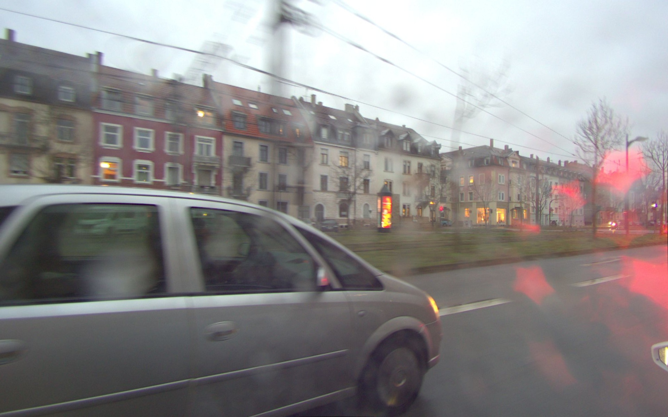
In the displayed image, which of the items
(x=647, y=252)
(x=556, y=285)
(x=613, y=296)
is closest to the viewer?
(x=613, y=296)

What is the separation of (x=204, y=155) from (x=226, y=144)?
329 centimetres

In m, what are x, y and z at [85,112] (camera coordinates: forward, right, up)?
(31.66, -23.23, 8.80)

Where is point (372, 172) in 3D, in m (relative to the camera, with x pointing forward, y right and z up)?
(51.65, 5.38, 5.60)

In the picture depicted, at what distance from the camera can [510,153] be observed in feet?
245

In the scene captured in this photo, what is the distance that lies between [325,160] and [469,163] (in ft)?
137

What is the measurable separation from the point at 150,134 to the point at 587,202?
122 ft

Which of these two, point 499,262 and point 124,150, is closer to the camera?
point 499,262

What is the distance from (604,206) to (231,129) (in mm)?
60880

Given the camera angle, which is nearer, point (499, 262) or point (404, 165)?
point (499, 262)

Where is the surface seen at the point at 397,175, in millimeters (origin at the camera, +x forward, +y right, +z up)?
(54702, 9783, 5452)

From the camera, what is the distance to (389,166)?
177 feet

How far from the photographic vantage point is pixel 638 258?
429 inches

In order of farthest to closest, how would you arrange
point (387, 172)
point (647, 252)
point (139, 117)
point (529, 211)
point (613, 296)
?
point (529, 211)
point (387, 172)
point (139, 117)
point (647, 252)
point (613, 296)

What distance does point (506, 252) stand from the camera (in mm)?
11895

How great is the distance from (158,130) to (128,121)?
2738 millimetres

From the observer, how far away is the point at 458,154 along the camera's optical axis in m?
12.0

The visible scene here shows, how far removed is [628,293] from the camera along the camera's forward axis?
6694 mm

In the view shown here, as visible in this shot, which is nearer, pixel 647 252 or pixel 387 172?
pixel 647 252

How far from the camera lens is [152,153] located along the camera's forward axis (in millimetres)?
34839

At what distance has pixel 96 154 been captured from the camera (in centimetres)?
3217

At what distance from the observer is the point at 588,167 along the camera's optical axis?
1964cm

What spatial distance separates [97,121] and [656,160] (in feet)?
160
